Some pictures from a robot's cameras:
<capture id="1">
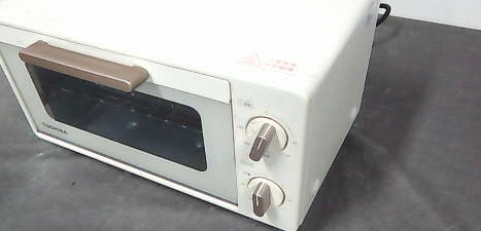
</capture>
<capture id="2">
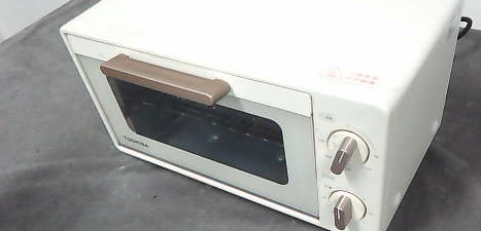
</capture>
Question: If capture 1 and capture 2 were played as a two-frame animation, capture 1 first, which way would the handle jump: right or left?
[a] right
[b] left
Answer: [a] right

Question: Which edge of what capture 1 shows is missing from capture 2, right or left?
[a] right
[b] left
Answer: [a] right

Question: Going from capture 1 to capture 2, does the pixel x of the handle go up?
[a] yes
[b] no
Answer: [a] yes

